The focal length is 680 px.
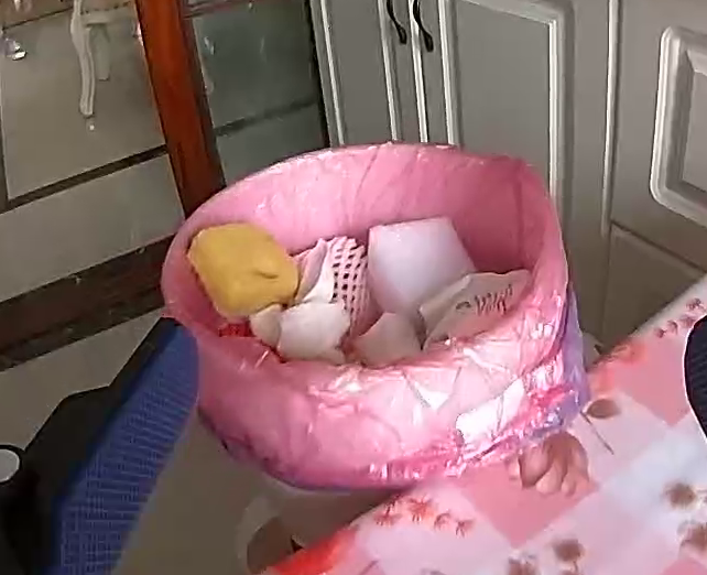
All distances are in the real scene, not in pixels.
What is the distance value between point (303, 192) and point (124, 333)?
105.5 centimetres

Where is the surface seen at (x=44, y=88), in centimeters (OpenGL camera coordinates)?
(-147.5, 85.3, -286.3)

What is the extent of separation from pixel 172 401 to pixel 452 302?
29.9 cm

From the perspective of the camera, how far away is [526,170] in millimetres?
410

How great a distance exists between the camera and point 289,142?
1.60m

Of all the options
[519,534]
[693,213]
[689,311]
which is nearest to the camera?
[519,534]

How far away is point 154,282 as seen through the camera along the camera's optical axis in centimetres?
156.1

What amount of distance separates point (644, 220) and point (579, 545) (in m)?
0.52

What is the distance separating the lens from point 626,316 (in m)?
0.82

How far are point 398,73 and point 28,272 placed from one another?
45.54 inches

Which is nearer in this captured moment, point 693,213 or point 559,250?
point 559,250

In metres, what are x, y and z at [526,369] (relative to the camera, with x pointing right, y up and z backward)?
(0.085, -0.043, -0.331)

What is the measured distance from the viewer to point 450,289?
1.348 feet

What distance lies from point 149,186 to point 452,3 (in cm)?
131.4

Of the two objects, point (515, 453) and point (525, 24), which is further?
point (525, 24)

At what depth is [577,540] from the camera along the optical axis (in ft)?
0.99

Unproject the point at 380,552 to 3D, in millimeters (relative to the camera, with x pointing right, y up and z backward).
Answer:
(10, -130, -316)

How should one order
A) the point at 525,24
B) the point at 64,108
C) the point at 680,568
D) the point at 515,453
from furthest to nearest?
the point at 64,108
the point at 525,24
the point at 515,453
the point at 680,568

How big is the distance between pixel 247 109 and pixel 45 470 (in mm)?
1494

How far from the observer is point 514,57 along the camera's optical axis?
79.7 cm

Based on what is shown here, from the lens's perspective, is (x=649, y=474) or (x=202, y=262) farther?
(x=202, y=262)

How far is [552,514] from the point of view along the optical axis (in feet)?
1.03

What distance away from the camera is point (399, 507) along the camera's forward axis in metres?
0.33
